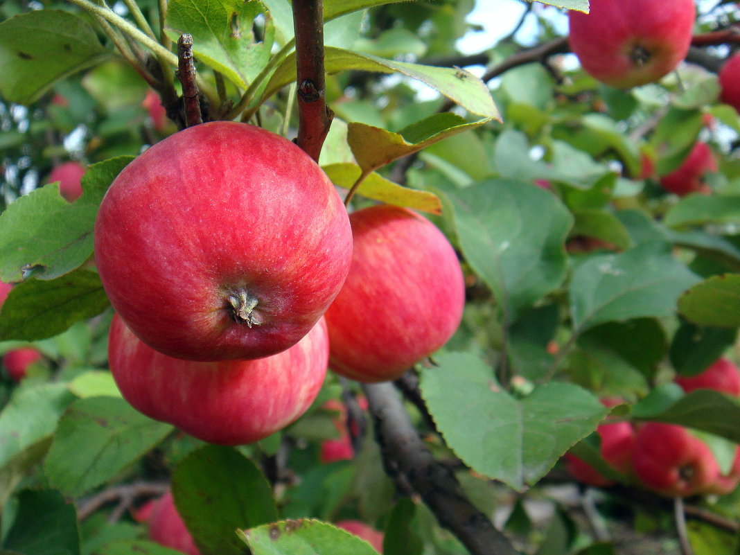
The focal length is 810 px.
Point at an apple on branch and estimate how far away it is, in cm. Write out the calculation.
Position in the image: (221, 243)
Edge pixels: (95, 257), (350, 230)
Size in pixels = √((350 - 95)² + (257 - 230)²) = 256 px
Physical size ≈ 6.8 cm
Depth = focal length × physical size / size in pixels = 810 × 6.8 / 256 = 21.5 cm
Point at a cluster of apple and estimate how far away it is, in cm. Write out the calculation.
Position in the image: (260, 284)
Edge pixels: (98, 263), (461, 311)
Size in pixels = √((461 - 98)² + (311 - 263)²) = 366 px
Physical size ≈ 10.1 cm
Depth = focal length × physical size / size in pixels = 810 × 10.1 / 366 = 22.4 cm
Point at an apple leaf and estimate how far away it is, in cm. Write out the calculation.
Position in the image: (430, 75)
Edge pixels: (283, 60), (490, 93)
Size in pixels = √((490 - 283)² + (93 - 60)²) = 210 px
Physical size ≈ 6.0 cm
Depth = focal length × physical size / size in pixels = 810 × 6.0 / 210 = 23.1 cm
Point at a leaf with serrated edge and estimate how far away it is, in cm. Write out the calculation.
Position in the image: (505, 420)
Edge pixels: (423, 394), (580, 438)
Size in pixels = √((580 - 423)² + (438 - 394)²) = 163 px
Physical size ≈ 5.7 cm
Depth = focal length × physical size / size in pixels = 810 × 5.7 / 163 = 28.3 cm
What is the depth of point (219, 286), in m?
0.215
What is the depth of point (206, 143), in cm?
22.0
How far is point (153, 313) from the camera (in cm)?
21.2
